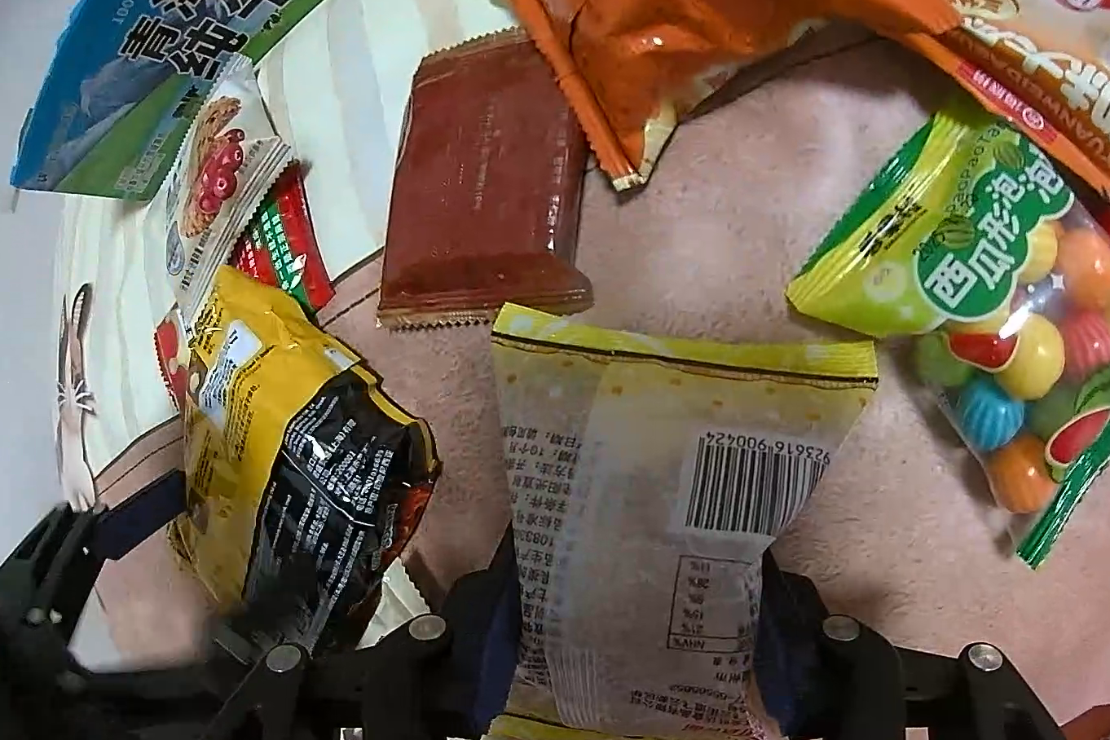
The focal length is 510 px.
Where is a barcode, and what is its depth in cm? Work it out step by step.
Position in the image: (742, 490)
Edges: (746, 533), (762, 448)
Size in the image = √((762 − 746)² + (533 − 448)²) = 86 px
Actual size ≈ 1.5 cm
Depth = focal length × actual size ÷ size in the image = 510 × 1.5 ÷ 86 = 8.9 cm
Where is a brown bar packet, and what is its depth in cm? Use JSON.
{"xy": [493, 144], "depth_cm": 12.7}
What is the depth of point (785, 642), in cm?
7.2
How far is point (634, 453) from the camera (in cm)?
8.8
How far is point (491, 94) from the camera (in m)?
0.126
